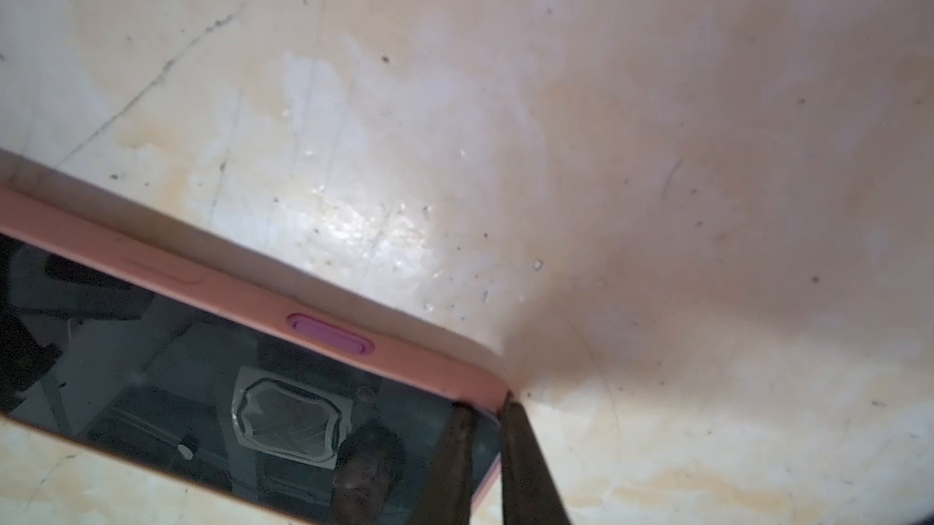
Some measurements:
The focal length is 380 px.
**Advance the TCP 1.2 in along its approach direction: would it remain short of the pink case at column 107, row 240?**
no

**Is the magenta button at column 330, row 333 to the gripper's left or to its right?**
left

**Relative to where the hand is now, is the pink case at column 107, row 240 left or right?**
left

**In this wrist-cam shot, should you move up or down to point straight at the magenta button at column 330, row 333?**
up

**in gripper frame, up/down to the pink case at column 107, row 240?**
1.7 in up

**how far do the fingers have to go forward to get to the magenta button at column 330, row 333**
0.4 in

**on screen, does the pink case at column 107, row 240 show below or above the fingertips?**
above

